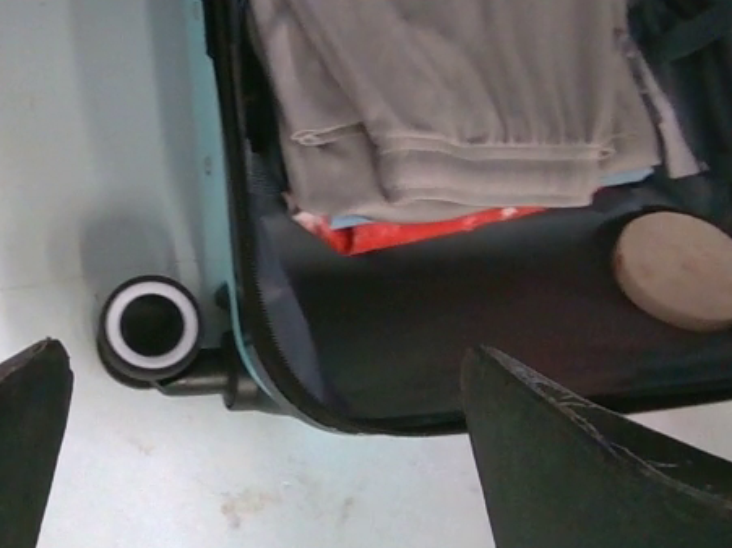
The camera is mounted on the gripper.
So in this shot, is the black wheel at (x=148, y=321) right or left of the round tan disc?
(A) right
(B) left
B

Would the gripper fingertips undershoot the black wheel given a forward move of 5 centimeters?
(A) Yes
(B) No
A

After the gripper moves 10 centimeters in its pointing direction, are the fingertips beyond the point level with the round tan disc?
(A) Yes
(B) No
B

